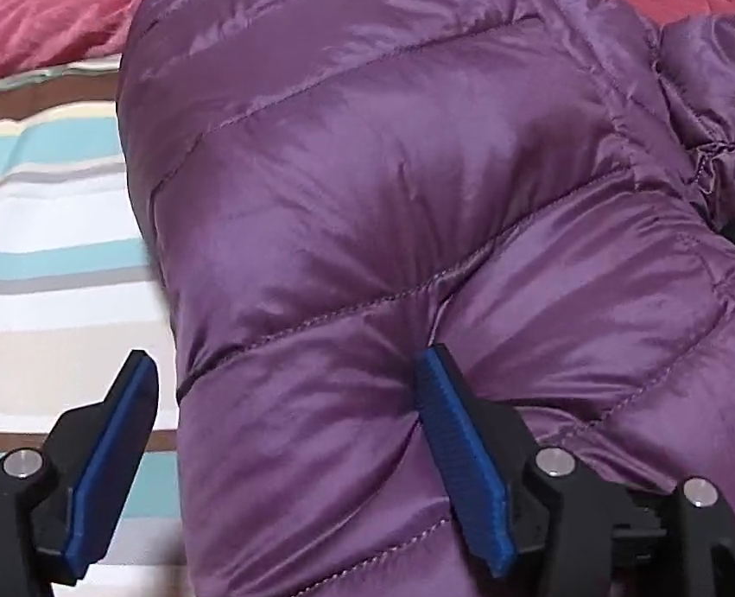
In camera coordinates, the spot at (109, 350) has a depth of 21.6 cm.
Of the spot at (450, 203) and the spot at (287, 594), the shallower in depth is the spot at (287, 594).
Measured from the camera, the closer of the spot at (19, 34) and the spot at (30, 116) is the spot at (30, 116).
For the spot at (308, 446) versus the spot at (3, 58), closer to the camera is the spot at (308, 446).
